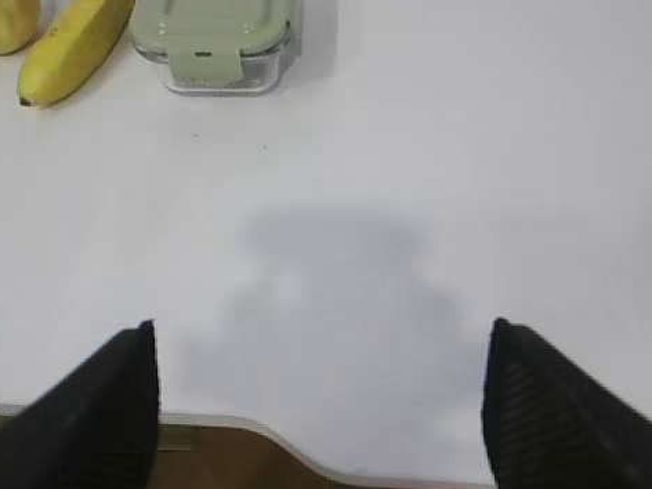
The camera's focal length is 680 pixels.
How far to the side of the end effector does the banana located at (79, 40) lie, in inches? Looks like 6.2 in to the left.
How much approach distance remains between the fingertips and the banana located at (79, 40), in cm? Close to 38.3 cm.
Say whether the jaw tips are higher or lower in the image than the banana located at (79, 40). In the image, the jaw tips appear lower than the banana located at (79, 40).
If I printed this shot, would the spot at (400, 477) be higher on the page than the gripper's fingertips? No.
